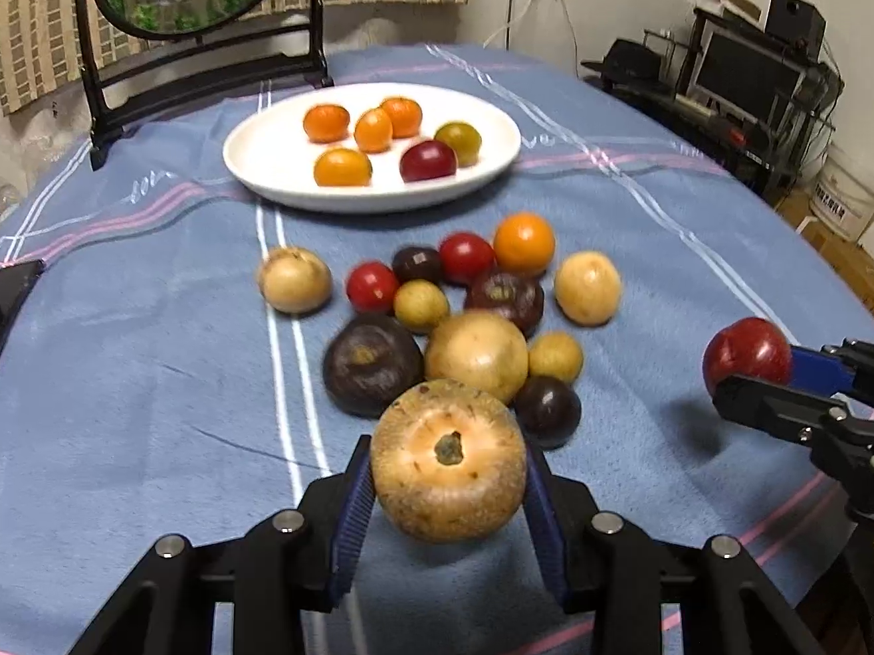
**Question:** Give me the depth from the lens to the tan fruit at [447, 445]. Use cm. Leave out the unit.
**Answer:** 10.1

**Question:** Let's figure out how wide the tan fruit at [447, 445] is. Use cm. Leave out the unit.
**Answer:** 4.1

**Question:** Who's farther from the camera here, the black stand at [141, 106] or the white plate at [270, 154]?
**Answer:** black stand

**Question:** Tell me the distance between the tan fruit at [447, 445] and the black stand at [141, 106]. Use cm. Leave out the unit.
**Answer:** 62.4

